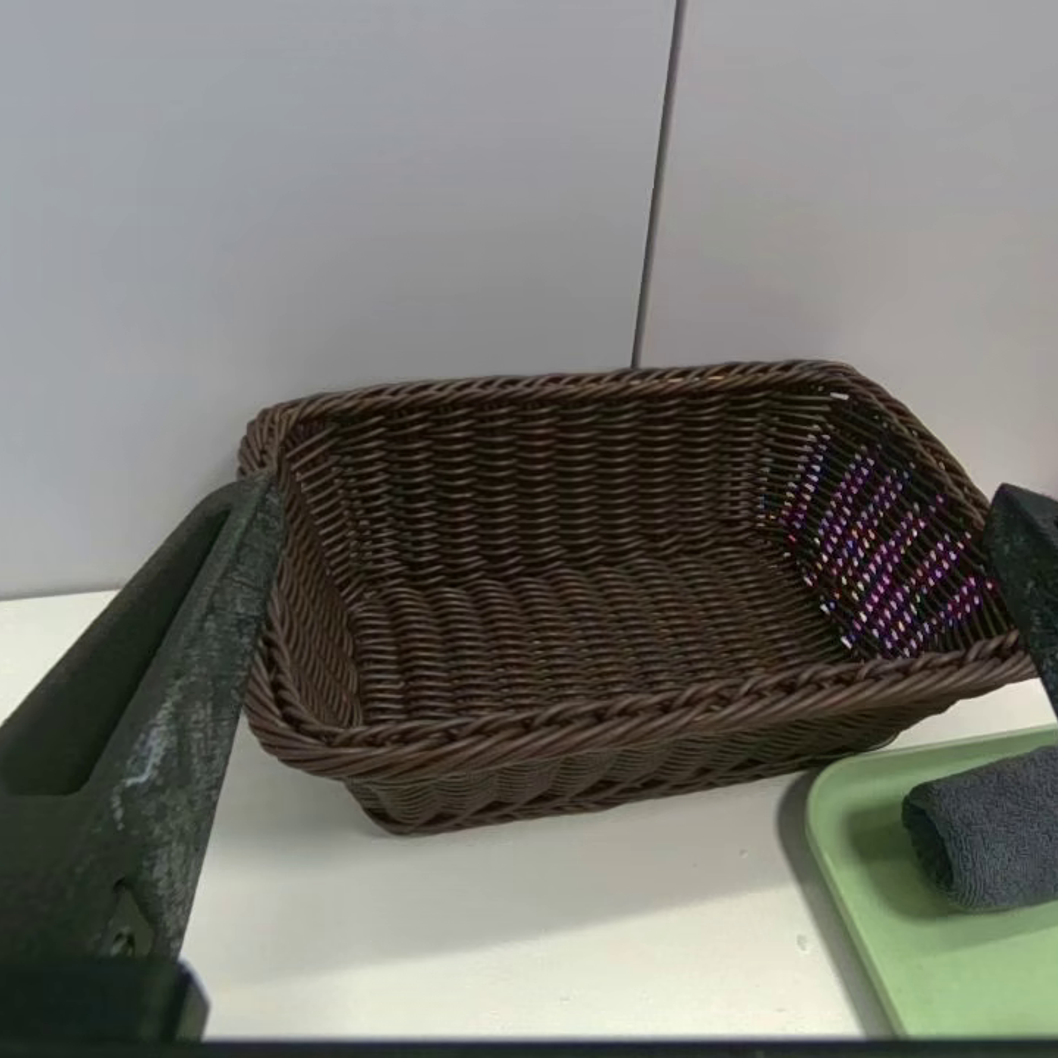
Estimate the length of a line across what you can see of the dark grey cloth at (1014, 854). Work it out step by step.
Physical size ≈ 4.9 cm
Opposite edges: (987, 765), (1030, 904)
Size in the image = √((1030 − 987)² + (904 − 765)²) = 145 px
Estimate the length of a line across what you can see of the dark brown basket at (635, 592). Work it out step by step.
Physical size ≈ 18.8 cm
Opposite edges: (595, 375), (654, 795)
Size in the image = √((654 − 595)² + (795 − 375)²) = 424 px
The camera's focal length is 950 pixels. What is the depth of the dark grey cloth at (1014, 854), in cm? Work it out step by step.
Depth = focal length × physical size ÷ size in the image = 950 × 4.9 ÷ 145 = 32.1 cm
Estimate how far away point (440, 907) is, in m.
0.350
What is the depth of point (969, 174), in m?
0.421
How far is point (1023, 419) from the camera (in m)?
0.524
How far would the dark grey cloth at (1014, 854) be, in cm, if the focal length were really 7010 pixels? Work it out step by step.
Depth = focal length × physical size ÷ size in the image = 7010 × 4.9 ÷ 145 = 236.9 cm
